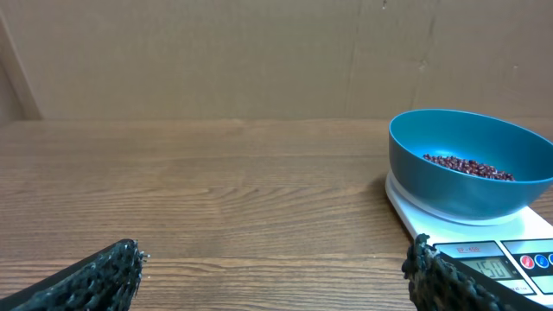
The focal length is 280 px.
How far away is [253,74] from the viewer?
575mm

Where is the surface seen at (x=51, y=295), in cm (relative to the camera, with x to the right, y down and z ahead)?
(-4.9, 3.0, 6.0)

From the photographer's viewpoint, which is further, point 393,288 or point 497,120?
point 497,120

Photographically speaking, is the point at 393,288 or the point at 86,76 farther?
the point at 86,76

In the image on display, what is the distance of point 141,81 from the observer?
0.58m

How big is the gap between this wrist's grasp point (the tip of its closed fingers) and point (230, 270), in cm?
21.1

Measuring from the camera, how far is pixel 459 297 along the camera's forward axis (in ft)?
0.23

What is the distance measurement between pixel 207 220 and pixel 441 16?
553mm

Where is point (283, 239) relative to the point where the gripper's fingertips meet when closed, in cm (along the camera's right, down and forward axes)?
(0.8, 6.1, 22.4)

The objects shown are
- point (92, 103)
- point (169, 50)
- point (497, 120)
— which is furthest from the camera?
point (92, 103)

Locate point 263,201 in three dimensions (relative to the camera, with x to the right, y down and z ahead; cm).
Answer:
(-1.9, 6.1, 37.6)

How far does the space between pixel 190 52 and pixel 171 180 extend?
0.896 ft

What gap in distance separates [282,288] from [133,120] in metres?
0.52

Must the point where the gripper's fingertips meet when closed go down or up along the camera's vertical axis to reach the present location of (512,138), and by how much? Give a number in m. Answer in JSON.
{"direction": "up", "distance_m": 0.055}

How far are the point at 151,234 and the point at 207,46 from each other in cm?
37.6

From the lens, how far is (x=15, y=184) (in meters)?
0.41

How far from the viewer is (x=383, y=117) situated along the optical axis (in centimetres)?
62.5

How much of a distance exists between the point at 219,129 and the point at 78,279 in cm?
51.8

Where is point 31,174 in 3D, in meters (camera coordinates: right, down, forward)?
(-0.383, 0.029, 0.433)

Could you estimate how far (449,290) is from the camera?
0.07m

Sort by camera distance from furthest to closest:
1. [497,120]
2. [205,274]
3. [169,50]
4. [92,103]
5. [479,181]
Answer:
[92,103] > [169,50] > [497,120] > [205,274] > [479,181]

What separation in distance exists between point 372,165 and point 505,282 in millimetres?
231

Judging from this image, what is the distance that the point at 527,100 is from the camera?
61.1 cm

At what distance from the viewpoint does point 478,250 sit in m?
0.28

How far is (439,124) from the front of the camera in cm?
38.4

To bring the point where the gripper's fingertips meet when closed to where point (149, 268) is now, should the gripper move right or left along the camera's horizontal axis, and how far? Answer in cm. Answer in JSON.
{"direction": "left", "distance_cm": 13.1}

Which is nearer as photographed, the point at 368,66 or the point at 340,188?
the point at 340,188
